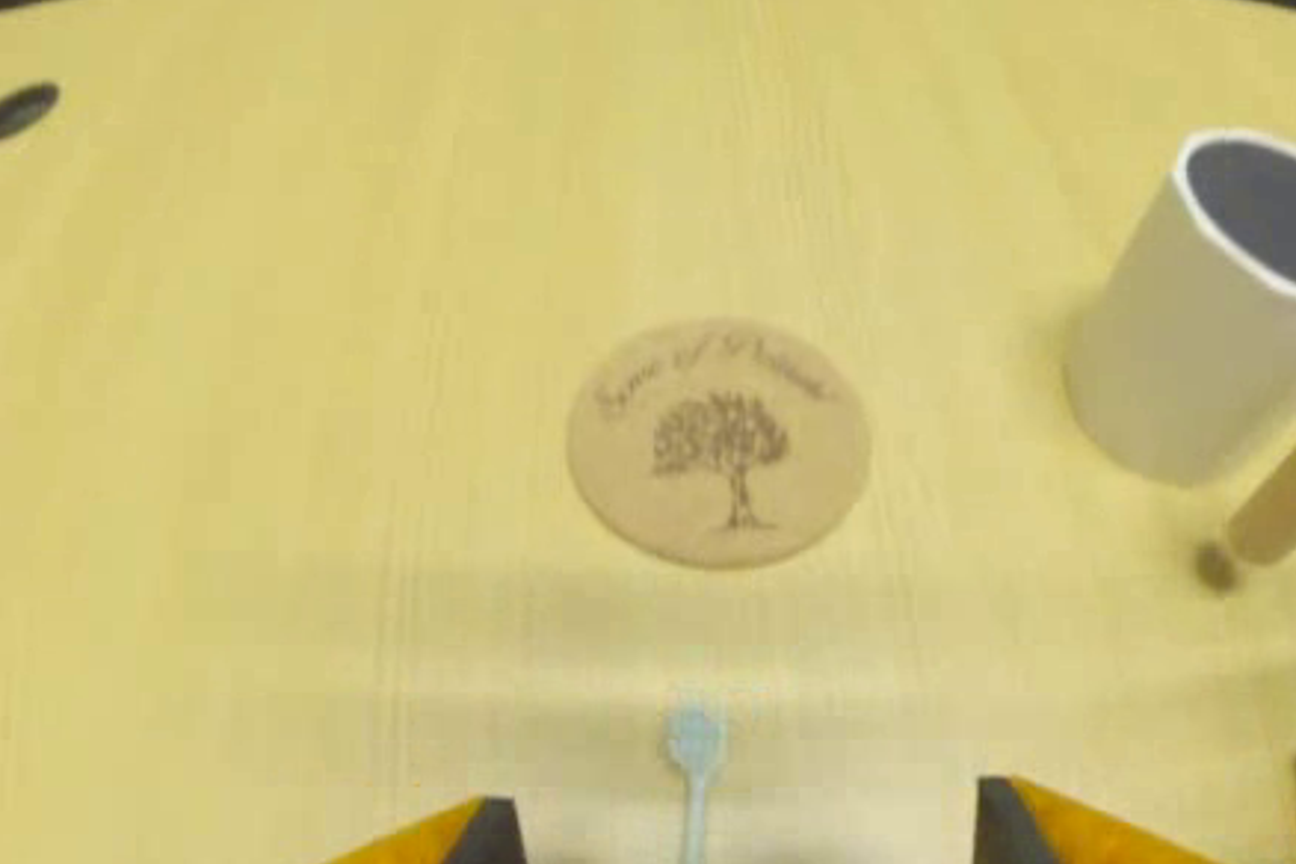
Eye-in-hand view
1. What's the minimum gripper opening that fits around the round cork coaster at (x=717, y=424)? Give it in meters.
0.100 meters
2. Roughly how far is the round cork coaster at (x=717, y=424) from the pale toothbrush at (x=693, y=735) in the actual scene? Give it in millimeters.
119 millimeters
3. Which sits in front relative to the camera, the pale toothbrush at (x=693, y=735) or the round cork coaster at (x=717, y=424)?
the pale toothbrush
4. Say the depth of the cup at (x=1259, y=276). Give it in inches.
9.2 inches
